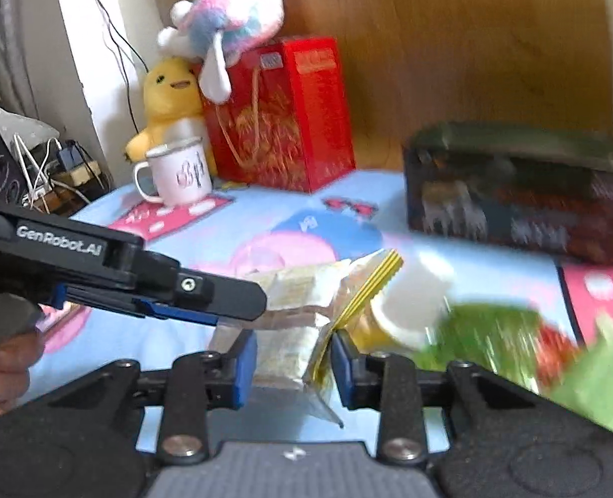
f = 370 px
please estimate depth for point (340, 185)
18.8 inches
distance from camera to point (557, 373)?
6.1 inches
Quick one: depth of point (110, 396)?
2.7 inches
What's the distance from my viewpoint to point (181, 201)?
20.1 inches
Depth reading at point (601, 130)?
12.9 inches
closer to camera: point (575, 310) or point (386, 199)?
point (575, 310)
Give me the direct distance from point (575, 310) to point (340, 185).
13.0 inches
